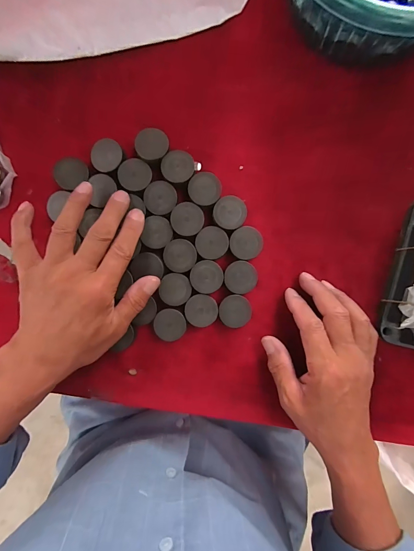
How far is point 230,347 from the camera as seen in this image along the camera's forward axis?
1.003ft

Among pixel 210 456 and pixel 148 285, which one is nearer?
pixel 148 285

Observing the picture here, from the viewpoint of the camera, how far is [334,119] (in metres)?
0.306

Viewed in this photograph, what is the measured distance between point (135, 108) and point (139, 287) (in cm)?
18.4

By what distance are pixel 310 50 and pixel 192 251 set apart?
0.222 metres

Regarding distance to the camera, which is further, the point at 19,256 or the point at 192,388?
the point at 192,388

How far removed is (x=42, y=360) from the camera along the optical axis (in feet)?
0.798

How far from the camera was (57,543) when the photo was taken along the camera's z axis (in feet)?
0.650

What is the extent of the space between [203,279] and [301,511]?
40.1 centimetres

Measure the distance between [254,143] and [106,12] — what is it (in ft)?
0.635

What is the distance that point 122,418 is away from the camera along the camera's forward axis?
0.417 meters

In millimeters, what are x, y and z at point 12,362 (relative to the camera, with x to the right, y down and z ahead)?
(-163, 73, 244)

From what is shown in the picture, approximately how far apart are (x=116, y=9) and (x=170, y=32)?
0.056 m

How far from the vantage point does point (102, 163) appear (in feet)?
0.992

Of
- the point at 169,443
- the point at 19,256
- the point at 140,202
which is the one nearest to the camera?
the point at 19,256

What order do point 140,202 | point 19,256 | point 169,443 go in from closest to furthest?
point 19,256, point 140,202, point 169,443

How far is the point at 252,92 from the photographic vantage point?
30.6 cm

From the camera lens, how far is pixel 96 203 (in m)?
0.302

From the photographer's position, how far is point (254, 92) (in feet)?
1.005

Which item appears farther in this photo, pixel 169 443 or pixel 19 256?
pixel 169 443

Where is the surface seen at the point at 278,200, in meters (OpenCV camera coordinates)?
(0.073, -0.075, 0.306)

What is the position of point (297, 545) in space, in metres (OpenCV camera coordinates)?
(0.130, 0.390, 0.404)

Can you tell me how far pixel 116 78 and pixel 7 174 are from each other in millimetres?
151
